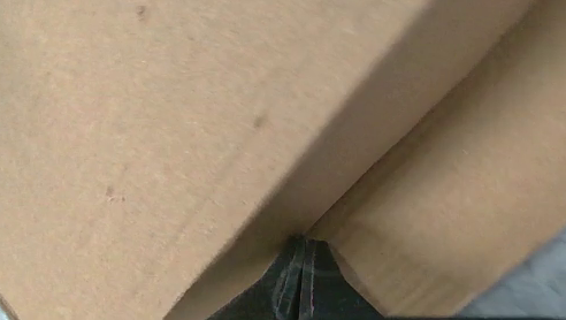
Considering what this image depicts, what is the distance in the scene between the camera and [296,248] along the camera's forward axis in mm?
131

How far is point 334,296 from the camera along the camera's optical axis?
0.095 meters

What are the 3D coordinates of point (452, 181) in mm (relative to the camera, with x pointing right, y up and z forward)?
(45, -6, 128)

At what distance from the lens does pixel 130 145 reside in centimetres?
11.8

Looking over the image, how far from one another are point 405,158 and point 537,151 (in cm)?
3.3

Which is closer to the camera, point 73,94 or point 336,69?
point 336,69

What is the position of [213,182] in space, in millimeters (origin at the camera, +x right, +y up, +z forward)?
(-15, -5, 110)

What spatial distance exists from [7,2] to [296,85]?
78mm

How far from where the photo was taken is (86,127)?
123 mm

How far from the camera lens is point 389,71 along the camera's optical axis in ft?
0.312

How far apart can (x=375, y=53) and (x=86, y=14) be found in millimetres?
67

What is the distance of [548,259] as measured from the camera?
125 mm

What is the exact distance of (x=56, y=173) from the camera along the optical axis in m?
0.130

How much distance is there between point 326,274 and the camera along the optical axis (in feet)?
0.359

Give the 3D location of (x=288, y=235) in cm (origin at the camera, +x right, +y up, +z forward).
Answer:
(0.2, -2.0, 13.2)

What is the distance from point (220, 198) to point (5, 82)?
0.067 meters

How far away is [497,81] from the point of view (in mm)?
119

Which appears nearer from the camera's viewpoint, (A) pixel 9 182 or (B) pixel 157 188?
(B) pixel 157 188

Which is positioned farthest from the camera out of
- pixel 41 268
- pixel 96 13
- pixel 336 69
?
pixel 41 268

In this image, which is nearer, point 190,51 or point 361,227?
point 190,51

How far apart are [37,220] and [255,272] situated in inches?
2.33

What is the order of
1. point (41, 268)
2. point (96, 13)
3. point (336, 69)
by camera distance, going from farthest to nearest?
point (41, 268) > point (96, 13) > point (336, 69)

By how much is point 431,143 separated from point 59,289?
10.7 cm
